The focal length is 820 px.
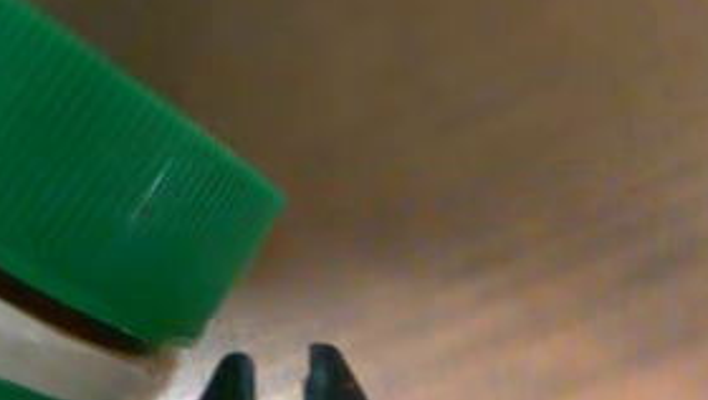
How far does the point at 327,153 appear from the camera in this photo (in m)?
0.149

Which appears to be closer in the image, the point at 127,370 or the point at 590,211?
the point at 127,370

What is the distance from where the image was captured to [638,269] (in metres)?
0.166

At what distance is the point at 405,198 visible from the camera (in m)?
0.154

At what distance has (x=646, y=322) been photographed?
167 millimetres

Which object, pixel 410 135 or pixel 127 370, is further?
pixel 410 135

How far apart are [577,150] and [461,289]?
0.035 meters

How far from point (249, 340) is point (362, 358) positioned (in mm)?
21

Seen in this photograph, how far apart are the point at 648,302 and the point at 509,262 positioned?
0.097 feet

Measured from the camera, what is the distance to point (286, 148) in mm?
148

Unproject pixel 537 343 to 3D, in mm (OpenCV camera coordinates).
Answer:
(34, 26, 161)

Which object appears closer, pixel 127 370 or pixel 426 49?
pixel 127 370

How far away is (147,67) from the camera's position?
14.1 centimetres

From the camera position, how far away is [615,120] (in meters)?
0.163

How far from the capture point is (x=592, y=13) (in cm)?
16.1

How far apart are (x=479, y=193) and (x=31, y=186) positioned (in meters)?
0.097

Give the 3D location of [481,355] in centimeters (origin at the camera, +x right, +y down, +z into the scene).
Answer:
(2.3, 2.8, 15.9)

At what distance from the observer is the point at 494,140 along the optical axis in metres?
0.157

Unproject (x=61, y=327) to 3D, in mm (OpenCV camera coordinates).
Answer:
(-30, 13, 82)

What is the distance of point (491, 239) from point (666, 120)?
0.042 metres
